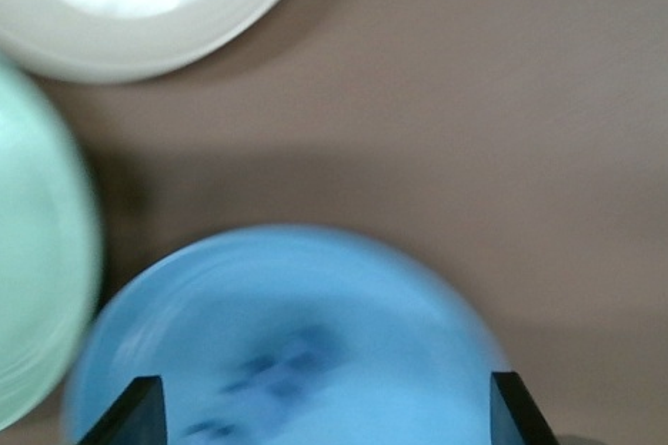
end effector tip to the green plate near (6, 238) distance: 8 inches
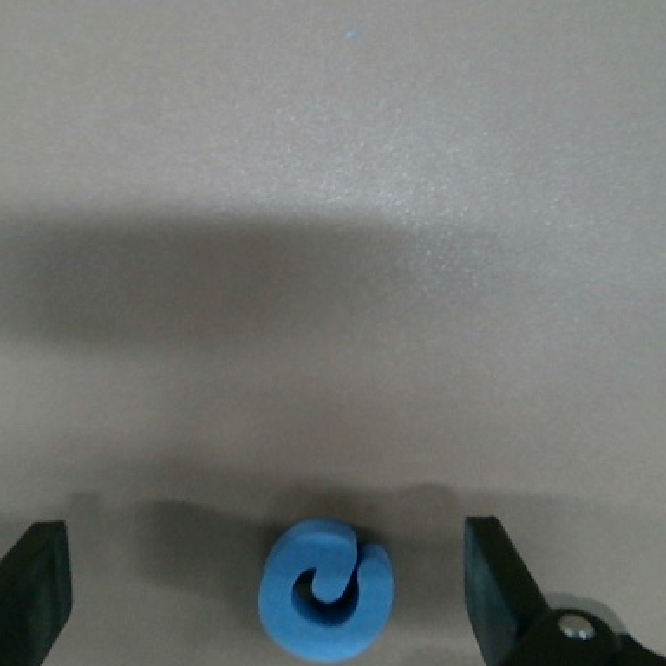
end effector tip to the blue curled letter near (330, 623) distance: 1 inch
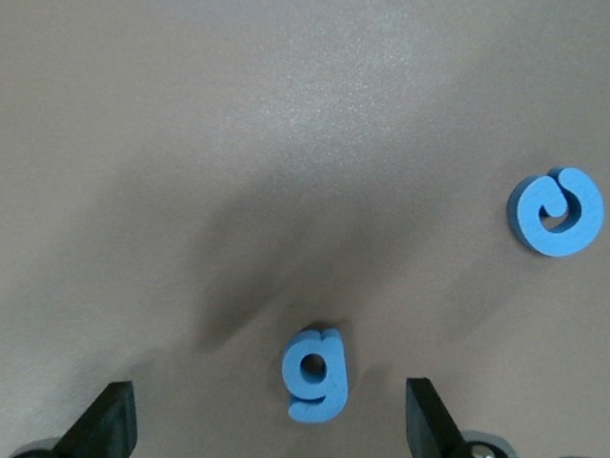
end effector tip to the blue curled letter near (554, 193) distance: 5 inches
